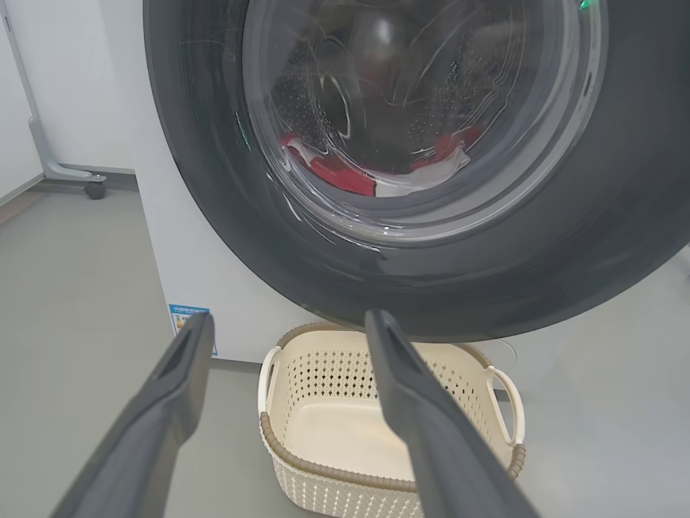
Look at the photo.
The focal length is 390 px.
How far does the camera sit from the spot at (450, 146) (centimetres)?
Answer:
The spot at (450, 146) sits about 48.5 cm away.
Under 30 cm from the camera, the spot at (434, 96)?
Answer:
No.
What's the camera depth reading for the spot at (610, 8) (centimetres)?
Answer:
About 35.2 cm from the camera.
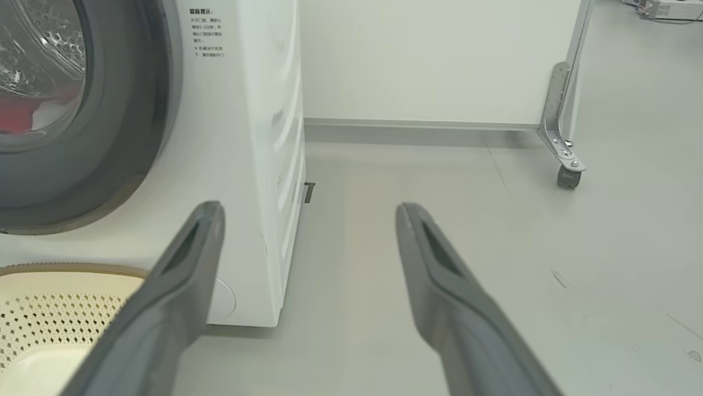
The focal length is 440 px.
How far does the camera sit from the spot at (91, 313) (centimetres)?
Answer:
The spot at (91, 313) sits about 56.3 cm away.
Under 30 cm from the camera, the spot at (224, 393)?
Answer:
No.
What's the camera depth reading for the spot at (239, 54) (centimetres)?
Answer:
About 41.6 cm from the camera.
